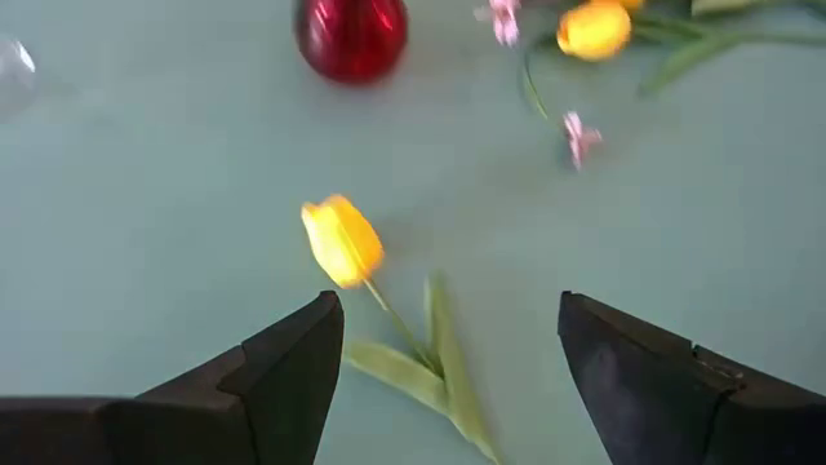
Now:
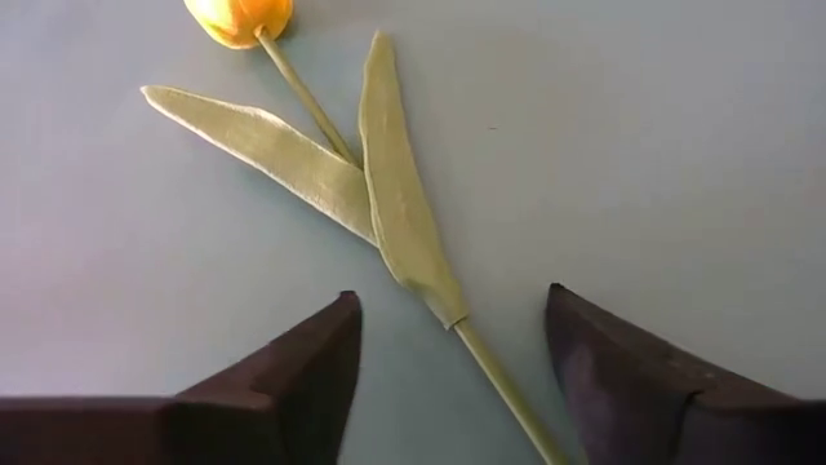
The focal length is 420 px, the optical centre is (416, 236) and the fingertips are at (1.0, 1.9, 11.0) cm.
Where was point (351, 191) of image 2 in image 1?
[439, 392]
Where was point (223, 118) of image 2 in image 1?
[369, 354]
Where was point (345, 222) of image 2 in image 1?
[435, 413]
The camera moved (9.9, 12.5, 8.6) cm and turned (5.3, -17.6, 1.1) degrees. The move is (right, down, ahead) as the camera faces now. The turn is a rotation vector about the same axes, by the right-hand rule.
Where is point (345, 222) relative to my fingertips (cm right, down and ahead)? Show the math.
Same point in image 1: (435, 413)
Lens distortion: small
Without the rotation = (435, 413) rotated by (-5.3, 17.6, -1.1) degrees = (579, 473)
Shift in y = 473 - 222 = 251 px
Pixels from centre = 473 - 236 = 237 px
Depth = (focal length · move down - pixels from centre · move ahead) / shift = (420 · 12.5 - 237 · 8.6) / 251 = (5250 - 2038.2) / 251 = 3211.8 / 251 = 12.8 cm
Right of the camera = (x - centre x) · depth / focal length = (345 - 416) · 12.8 / 420 = -2.2 cm
Down from the camera = (y - centre y) · depth / focal length = (222 - 236) · 12.8 / 420 = -0.4 cm
From the fingertips = (right, down, depth) - fingertips = (-2.2, -0.4, 12.8) - (1.0, 1.9, 11.0) = (-3.2, -2.3, 1.8) cm
Would the fingertips close on that exact spot? no
